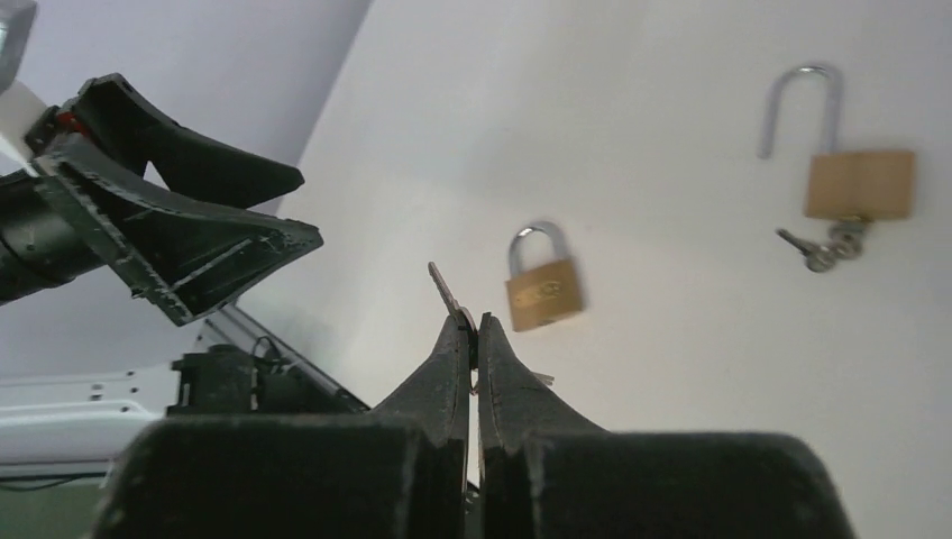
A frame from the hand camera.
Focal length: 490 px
Input: Panning which way, left or right, would carry the small key at 817,255 out of view before it ever reaches the centre?
Output: left
Input: If the padlock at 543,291 is struck on the side facing toward the small key at 817,255, which way does it get knocked from the camera's view, right or left?
Output: left
